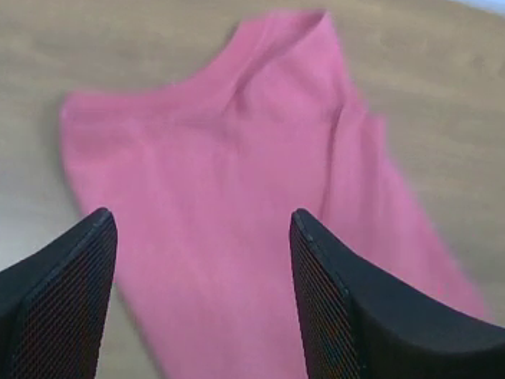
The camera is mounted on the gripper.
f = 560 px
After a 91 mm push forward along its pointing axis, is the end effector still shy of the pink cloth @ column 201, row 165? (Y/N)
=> Y
